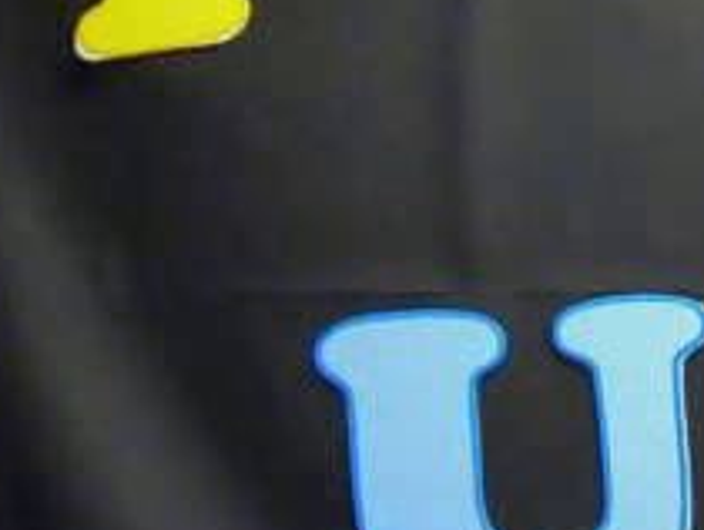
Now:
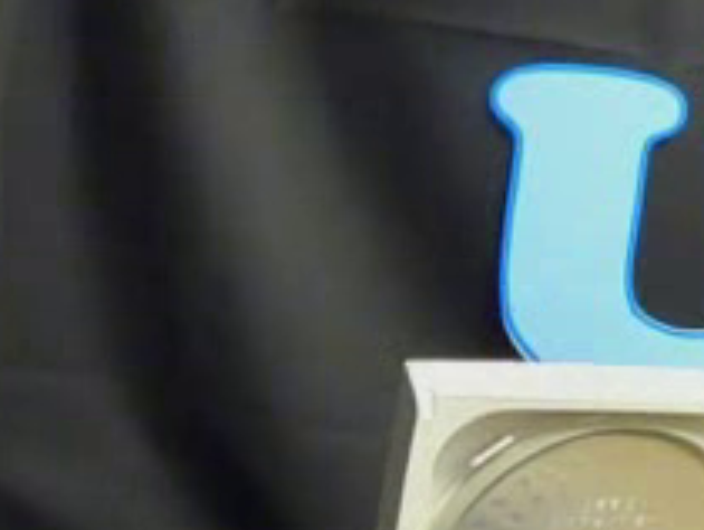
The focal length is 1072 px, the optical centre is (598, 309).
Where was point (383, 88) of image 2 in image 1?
[219, 360]
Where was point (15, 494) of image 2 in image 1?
out of view
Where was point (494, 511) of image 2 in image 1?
out of view
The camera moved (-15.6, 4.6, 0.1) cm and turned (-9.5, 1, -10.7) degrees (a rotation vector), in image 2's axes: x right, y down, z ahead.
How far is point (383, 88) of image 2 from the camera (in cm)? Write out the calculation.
Match in image 1: (219, 360)
Lens distortion: too large to triangulate
Depth by eye ≈ 87.7 cm
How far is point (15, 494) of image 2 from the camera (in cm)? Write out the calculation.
Match in image 1: out of view, so can't triangulate
Depth by eye ≈ 87.3 cm
